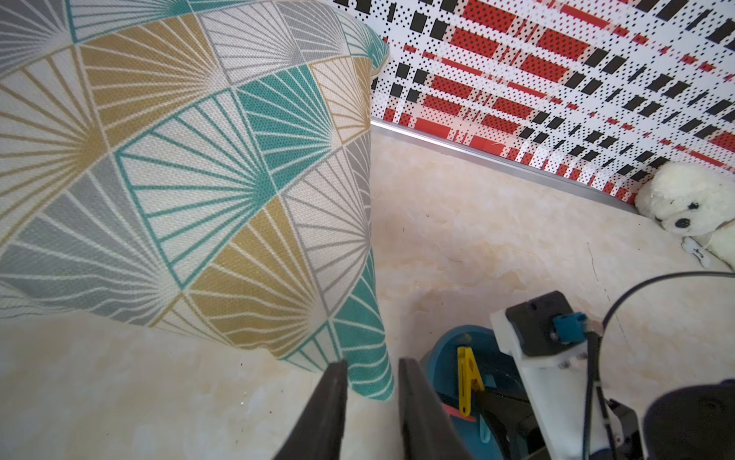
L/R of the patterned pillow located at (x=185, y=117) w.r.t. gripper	left
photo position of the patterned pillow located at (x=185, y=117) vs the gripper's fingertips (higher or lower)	higher
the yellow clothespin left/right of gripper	right
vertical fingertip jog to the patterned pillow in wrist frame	up by 7.4 cm
